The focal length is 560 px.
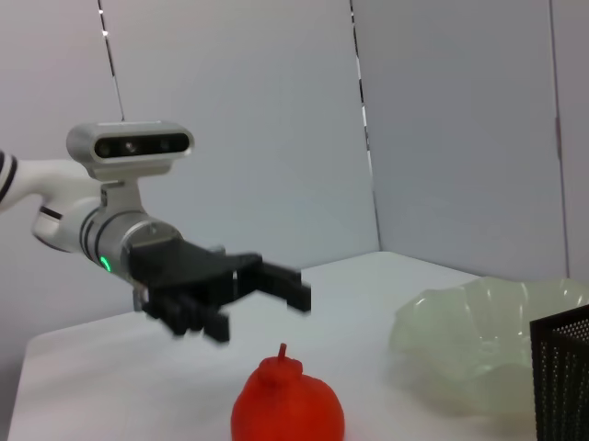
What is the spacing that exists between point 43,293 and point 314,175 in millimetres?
461

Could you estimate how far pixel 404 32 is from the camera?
2.762 ft

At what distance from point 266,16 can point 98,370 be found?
58.6cm

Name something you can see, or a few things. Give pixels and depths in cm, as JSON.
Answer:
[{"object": "orange", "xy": [287, 404], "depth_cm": 38.8}, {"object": "fruit plate", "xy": [469, 335], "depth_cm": 55.7}]

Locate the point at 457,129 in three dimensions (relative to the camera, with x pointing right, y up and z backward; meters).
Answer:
(0.218, 0.129, -0.778)

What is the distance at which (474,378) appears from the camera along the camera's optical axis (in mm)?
405

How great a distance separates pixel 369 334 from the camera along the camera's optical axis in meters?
0.636

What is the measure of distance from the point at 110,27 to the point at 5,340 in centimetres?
47.8

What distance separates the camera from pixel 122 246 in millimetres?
440

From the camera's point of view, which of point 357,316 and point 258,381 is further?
point 357,316

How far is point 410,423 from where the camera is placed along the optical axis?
44.3 centimetres

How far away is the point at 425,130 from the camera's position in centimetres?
84.2

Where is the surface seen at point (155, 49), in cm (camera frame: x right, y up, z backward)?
(-21.8, 25.9, -84.0)

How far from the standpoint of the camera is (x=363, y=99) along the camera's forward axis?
3.204 ft

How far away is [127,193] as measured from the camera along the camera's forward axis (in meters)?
0.475

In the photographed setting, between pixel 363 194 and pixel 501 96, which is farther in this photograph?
pixel 363 194

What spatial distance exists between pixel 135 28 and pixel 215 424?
0.599 m

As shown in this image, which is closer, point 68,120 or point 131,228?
point 131,228
